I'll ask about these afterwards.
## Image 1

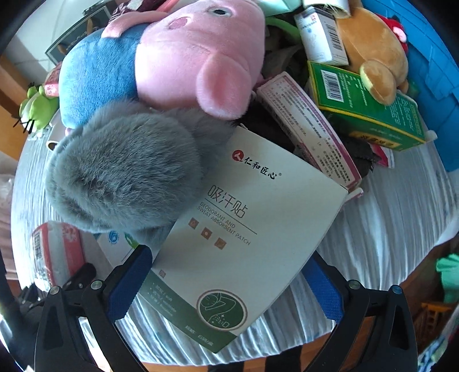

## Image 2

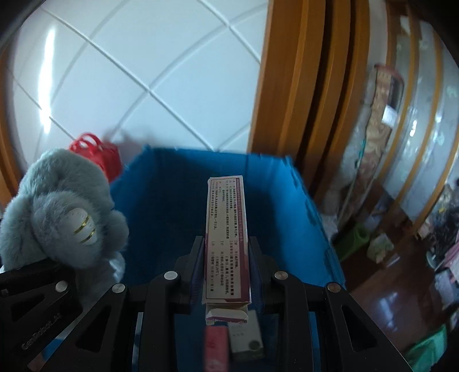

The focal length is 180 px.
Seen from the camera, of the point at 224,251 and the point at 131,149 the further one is the point at 131,149.
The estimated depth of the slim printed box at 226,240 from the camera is 109 millimeters.
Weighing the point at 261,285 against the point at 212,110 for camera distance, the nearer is the point at 261,285.
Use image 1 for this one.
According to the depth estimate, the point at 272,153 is 89 millimeters from the camera.
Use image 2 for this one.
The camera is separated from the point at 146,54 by 420 millimeters.
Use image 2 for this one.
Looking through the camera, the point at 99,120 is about 514 millimeters away.
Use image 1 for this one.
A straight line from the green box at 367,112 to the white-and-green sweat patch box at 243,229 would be 121 millimeters long.
